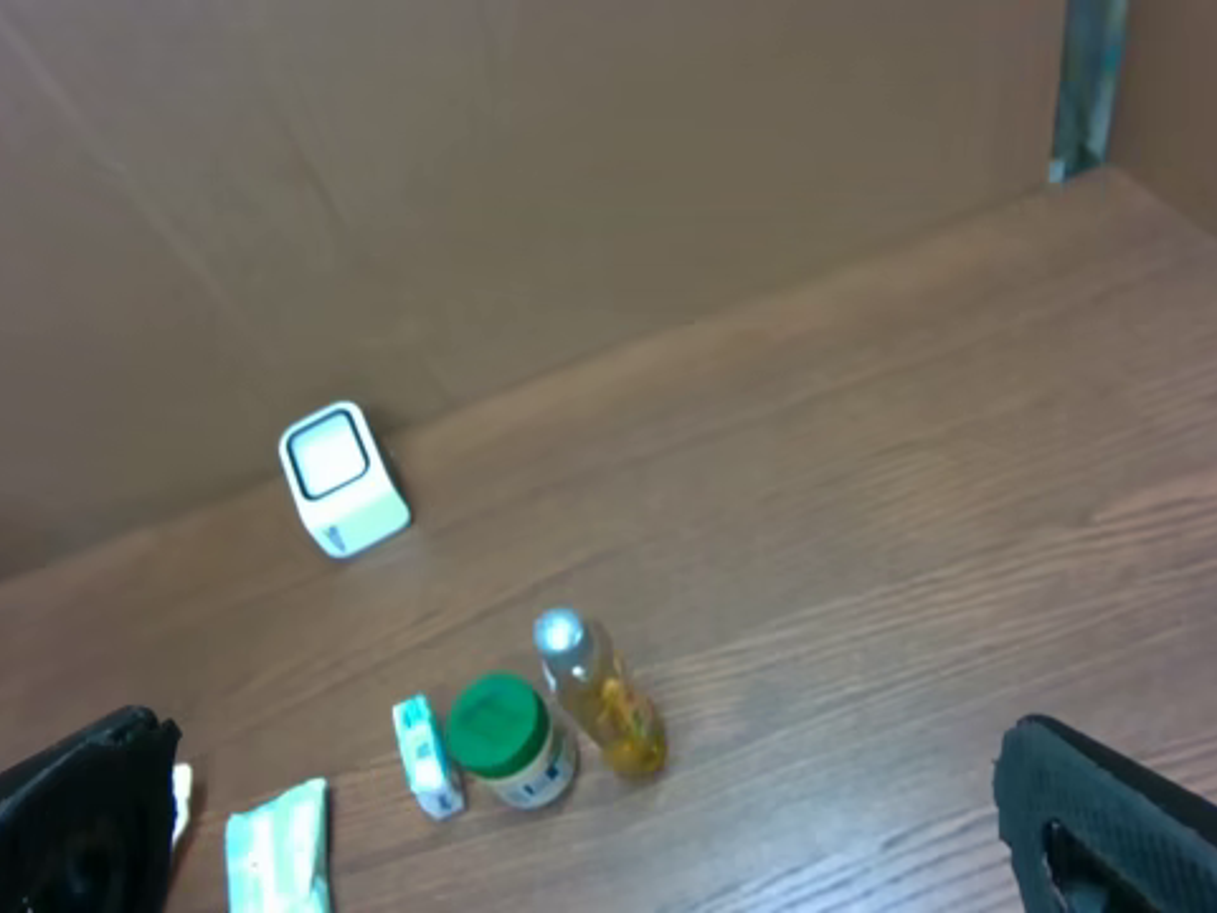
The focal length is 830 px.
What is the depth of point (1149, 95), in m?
0.74
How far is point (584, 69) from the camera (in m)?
0.68
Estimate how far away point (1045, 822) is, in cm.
8.6
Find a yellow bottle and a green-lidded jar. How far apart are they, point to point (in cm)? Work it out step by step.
Yellow bottle: at (589, 675), depth ≈ 49.0 cm
Green-lidded jar: at (508, 744), depth ≈ 52.7 cm
Offset across the image ≈ 7.6 cm
Depth offset = 52.7 − 49.0 = 3.7 cm
Total distance = √(offset across the image² + depth offset²) = √(7.6² + 3.7²) = 8.5 cm
